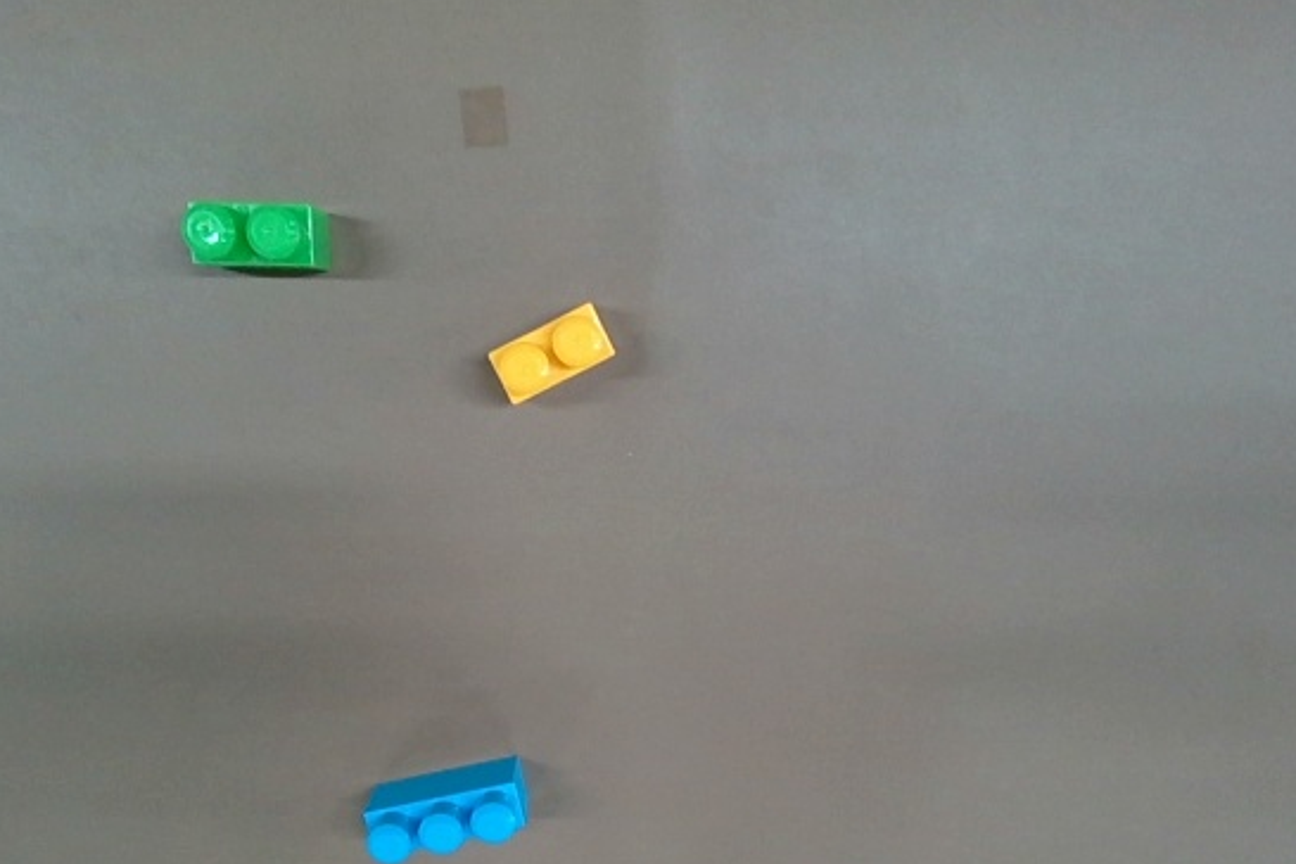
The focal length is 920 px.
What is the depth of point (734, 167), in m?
0.509
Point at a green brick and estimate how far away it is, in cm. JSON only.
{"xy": [252, 236], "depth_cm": 45.8}
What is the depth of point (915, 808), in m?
0.616
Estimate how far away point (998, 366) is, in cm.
54.5
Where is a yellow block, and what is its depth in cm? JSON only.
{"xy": [558, 350], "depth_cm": 48.0}
